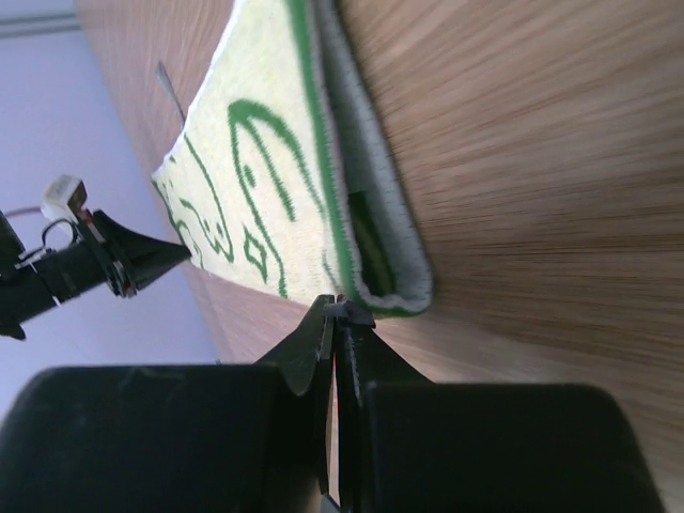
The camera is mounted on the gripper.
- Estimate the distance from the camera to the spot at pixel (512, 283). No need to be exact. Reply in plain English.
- Somewhere near 10 centimeters.
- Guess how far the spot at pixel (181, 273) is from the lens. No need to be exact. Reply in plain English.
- About 86 centimeters.
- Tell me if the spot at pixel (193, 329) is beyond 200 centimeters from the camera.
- no
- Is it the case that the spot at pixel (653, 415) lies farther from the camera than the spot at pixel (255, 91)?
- no
